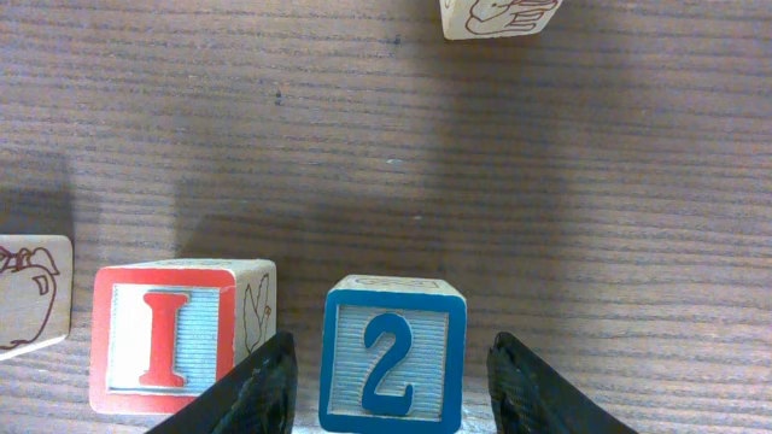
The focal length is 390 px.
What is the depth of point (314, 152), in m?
0.113
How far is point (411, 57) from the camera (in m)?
0.115
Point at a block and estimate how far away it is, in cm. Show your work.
Location: (395, 317)
Edge pixels: (323, 351), (464, 360)
Apparent span = sqrt((464 - 323)^2 + (360 - 351)^2) = 141 px
Real span: about 3.0 cm
Distance from the camera = focal length * real span / apparent span = 390 * 3.0 / 141 = 8.3 cm
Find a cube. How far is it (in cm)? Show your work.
Location: (491, 22)
Edge pixels: (442, 19), (549, 19)
Apparent span = 549 - 442 = 107 px
Real span: about 3.0 cm
Distance from the camera = focal length * real span / apparent span = 390 * 3.0 / 107 = 10.9 cm
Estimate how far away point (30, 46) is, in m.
0.115
